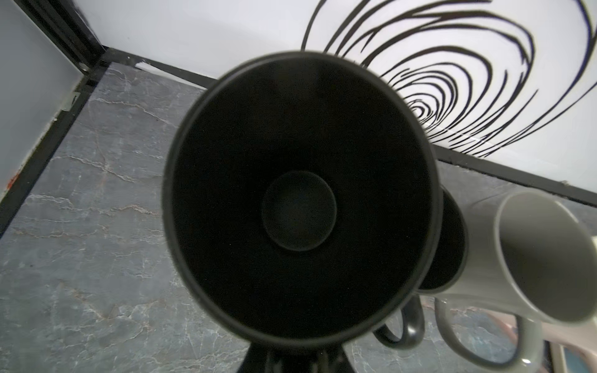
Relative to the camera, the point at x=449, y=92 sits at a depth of 25.0 cm.
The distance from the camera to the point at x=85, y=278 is 18.4 cm.
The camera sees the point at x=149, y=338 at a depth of 18.0 cm.
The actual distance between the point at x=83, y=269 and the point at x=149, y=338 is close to 8.3 cm.
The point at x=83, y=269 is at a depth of 18.6 cm.
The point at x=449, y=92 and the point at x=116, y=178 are 38.1 cm apart.
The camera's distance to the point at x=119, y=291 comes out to 18.6 cm.
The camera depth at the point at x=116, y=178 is 21.2 cm.
